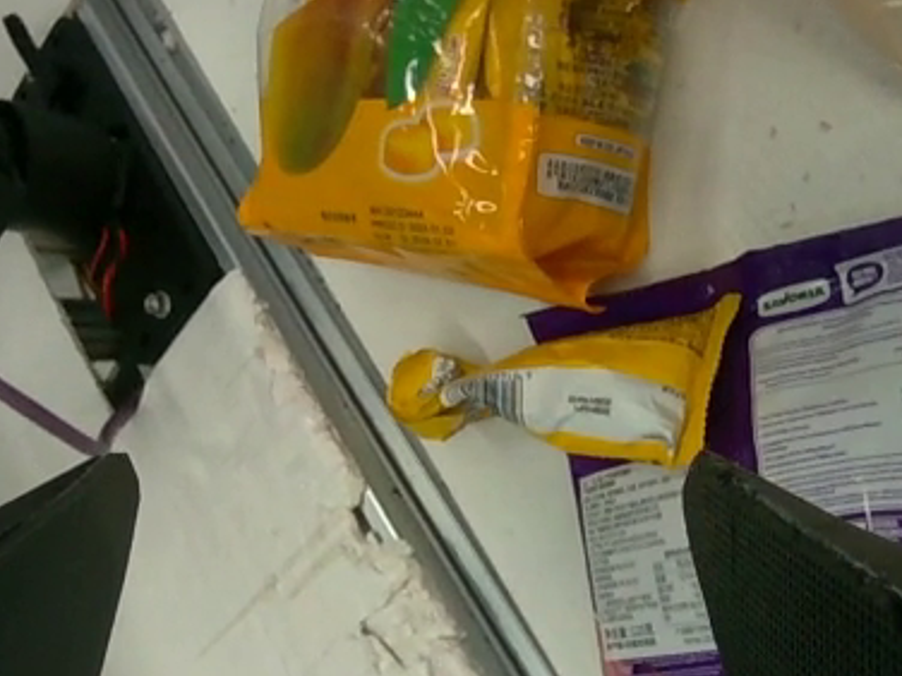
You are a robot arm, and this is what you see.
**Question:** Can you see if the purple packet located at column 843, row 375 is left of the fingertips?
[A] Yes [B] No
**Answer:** B

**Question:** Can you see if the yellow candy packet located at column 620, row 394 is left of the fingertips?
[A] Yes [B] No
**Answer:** B

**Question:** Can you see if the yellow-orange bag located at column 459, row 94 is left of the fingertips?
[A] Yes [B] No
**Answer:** B

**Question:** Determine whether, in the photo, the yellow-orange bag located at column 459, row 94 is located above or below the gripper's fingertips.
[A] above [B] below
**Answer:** A

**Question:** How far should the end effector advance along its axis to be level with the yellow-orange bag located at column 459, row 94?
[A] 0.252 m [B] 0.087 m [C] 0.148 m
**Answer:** C

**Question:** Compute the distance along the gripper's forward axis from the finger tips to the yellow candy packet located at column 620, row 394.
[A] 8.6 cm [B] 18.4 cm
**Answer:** A

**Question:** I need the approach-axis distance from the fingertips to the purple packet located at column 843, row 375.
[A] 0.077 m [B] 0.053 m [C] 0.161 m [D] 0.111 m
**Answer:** A

